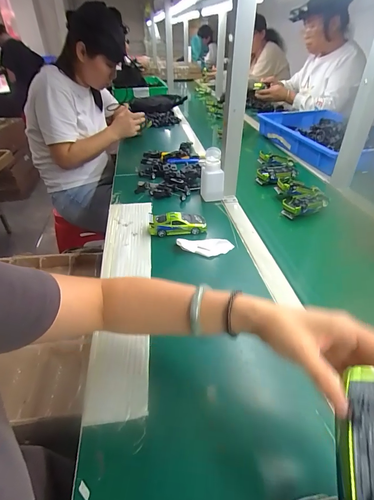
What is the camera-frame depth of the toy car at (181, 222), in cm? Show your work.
Edges: (148, 226), (206, 223)
Physical size across the line of sight: about 13.4 cm
Apparent size = sqrt((206 - 148)^2 + (226 - 223)^2) = 58 px
Focal length: about 290 px
Distance = focal length * physical size / apparent size = 290 * 13.4 / 58 = 67.0 cm
